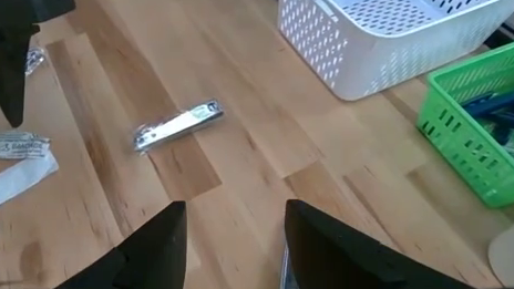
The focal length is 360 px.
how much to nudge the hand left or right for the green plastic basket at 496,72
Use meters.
0.239 metres to the right
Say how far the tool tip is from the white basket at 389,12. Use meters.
~0.382 metres
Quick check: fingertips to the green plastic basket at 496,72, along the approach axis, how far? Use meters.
~0.216 metres
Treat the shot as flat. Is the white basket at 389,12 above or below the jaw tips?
above
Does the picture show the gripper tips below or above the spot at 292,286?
above
